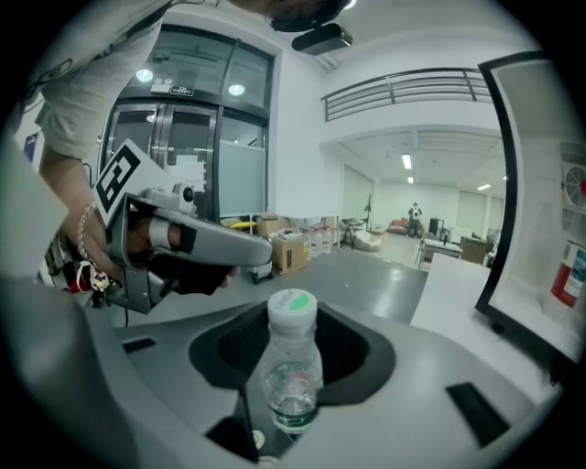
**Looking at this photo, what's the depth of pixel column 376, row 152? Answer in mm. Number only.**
3364

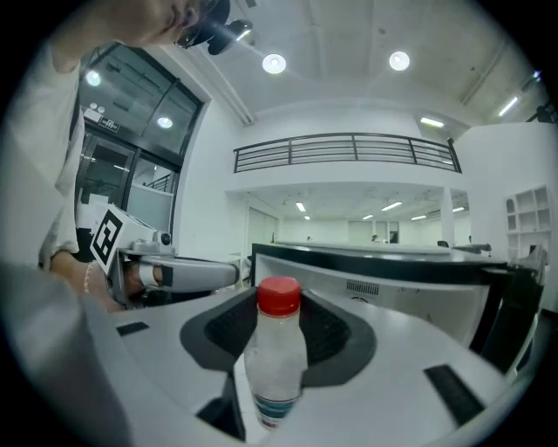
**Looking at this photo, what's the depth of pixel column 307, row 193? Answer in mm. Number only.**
3570

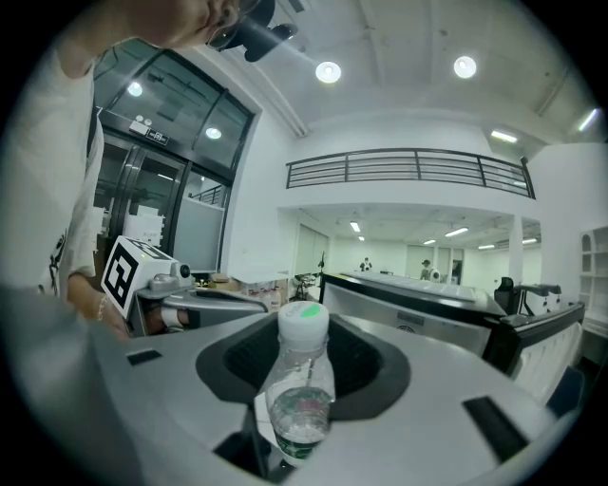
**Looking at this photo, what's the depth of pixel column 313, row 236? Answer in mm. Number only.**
6009

